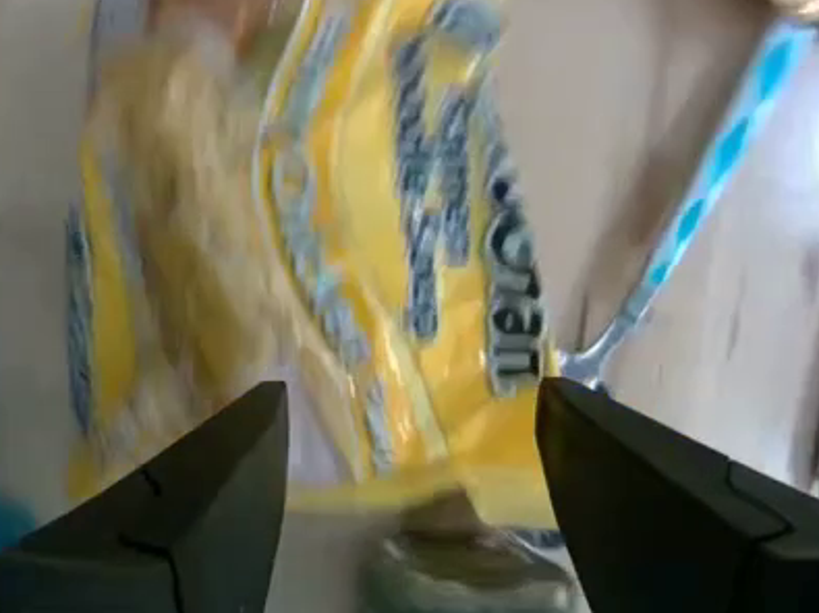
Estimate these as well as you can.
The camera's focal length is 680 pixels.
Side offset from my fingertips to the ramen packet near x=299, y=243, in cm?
2.4 centimeters to the left.
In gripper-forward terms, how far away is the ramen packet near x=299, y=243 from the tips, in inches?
The ramen packet near x=299, y=243: 1.5 inches.
